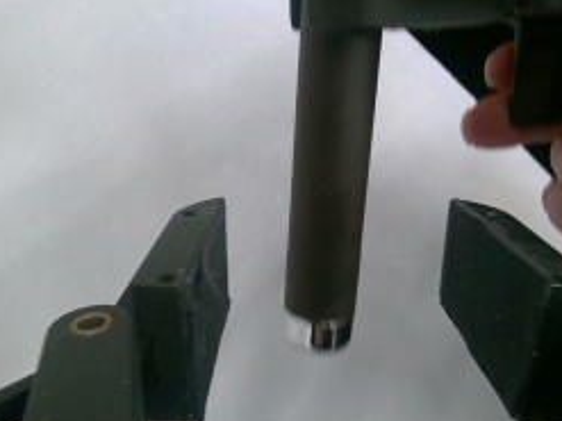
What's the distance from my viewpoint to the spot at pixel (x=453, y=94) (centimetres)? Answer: 36.0
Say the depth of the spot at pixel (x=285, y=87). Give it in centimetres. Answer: 26.5
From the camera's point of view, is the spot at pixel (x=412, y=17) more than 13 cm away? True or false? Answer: False
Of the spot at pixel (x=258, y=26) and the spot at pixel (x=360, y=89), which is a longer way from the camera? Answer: spot at pixel (x=258, y=26)
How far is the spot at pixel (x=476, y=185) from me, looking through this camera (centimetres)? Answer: 31.5
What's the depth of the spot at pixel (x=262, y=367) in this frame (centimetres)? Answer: 17.7
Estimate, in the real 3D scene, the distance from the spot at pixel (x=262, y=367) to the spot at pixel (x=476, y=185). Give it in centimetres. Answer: 20.4
